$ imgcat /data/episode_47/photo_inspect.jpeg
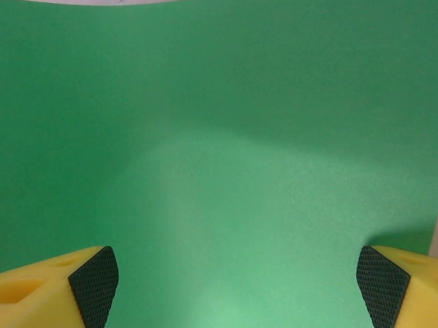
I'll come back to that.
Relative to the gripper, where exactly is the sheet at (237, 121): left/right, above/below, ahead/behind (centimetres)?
left by 0.0, then up by 3.4, then forward by 3.6
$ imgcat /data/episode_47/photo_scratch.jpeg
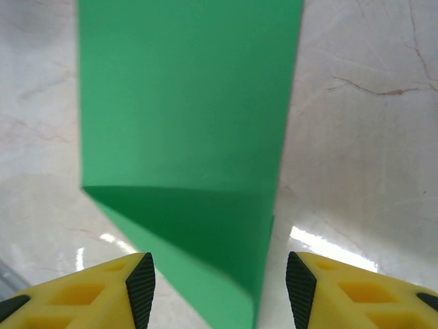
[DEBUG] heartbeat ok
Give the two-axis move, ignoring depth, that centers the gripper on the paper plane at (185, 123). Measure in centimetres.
left by 1.8, then up by 2.9
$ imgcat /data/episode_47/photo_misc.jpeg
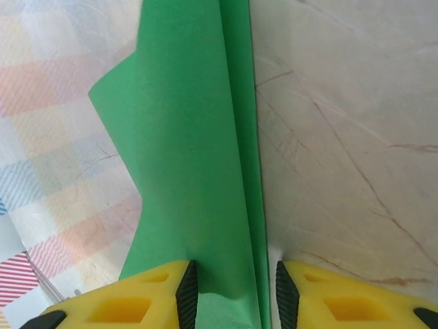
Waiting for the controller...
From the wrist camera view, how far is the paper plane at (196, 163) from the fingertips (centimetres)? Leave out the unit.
3.8
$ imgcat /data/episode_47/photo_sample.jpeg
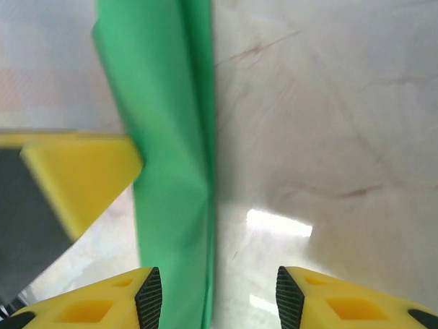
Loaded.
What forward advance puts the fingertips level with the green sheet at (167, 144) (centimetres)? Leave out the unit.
3.6
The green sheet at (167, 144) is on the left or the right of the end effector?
left
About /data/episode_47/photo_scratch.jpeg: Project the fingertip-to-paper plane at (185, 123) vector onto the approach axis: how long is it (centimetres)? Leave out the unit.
7.1
